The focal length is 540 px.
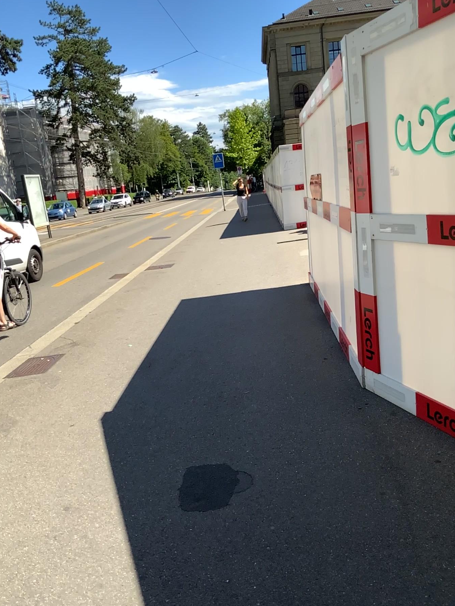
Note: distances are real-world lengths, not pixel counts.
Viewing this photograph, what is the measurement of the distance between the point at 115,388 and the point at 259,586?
2911mm

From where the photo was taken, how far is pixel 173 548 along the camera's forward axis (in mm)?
2161

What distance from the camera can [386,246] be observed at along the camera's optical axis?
3068 mm

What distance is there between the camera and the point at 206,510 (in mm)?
2392

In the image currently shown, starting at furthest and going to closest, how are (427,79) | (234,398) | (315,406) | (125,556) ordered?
(234,398), (315,406), (427,79), (125,556)

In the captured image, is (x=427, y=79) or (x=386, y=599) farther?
(x=427, y=79)

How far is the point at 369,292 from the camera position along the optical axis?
11.0ft

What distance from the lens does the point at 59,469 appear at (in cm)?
295

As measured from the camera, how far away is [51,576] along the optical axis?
6.86 ft

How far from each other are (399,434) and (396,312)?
674 millimetres

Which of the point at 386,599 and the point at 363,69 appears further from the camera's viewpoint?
the point at 363,69

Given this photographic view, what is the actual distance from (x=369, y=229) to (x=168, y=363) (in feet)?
6.78

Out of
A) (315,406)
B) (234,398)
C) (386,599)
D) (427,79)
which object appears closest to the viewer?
(386,599)

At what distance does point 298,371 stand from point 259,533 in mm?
1883

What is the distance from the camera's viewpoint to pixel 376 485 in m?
2.43

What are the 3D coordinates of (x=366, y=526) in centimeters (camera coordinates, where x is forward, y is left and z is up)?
(216, -56, -90)

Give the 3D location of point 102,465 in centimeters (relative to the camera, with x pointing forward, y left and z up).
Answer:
(294, 68, -89)

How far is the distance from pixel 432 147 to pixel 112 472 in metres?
2.27

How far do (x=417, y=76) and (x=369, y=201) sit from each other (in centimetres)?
73

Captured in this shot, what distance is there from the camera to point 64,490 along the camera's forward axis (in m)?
2.71

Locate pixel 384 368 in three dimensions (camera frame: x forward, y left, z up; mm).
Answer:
(3314, -961, -403)

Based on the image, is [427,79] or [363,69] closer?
[427,79]

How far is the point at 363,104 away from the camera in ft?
9.89
